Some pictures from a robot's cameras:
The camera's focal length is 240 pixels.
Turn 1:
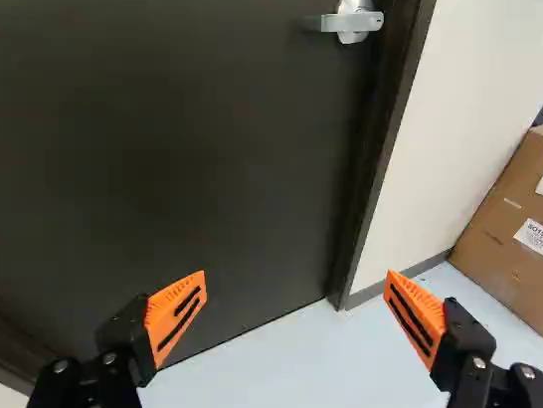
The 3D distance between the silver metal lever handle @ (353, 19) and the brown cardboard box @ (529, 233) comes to 41.8 in.
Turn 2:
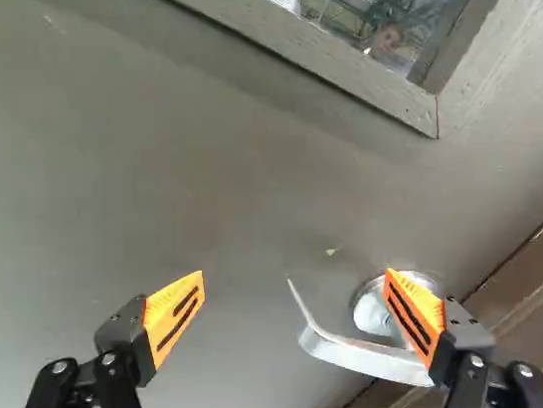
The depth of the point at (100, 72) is 6.1 in.
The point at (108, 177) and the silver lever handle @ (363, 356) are 8.8 in apart.
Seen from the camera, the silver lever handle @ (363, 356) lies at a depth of 6.1 in.
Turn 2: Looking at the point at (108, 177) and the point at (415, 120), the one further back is the point at (108, 177).
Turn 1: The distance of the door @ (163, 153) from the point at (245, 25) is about 10.6 in.
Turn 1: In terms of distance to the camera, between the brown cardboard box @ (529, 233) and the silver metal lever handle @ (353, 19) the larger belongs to the brown cardboard box.
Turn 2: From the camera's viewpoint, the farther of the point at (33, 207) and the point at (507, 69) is the point at (33, 207).
